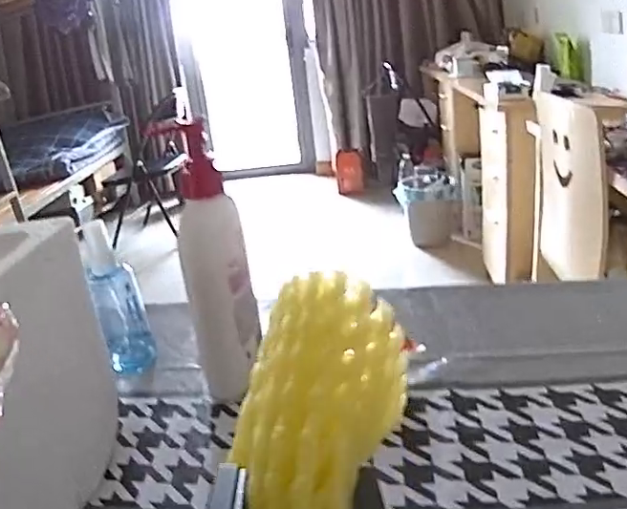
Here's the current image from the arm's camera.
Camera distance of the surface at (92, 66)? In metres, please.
3.600
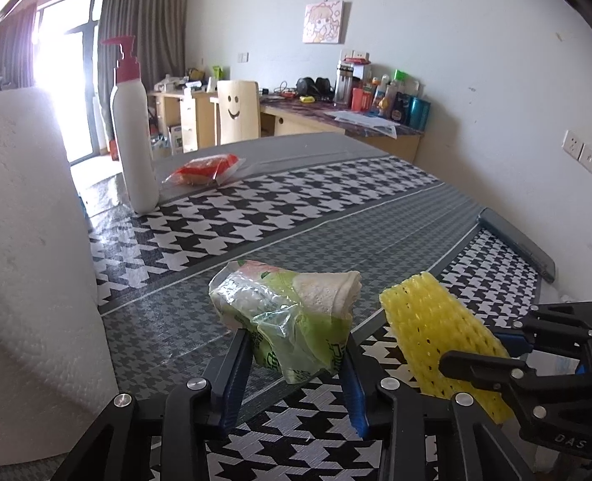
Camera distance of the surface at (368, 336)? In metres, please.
0.156
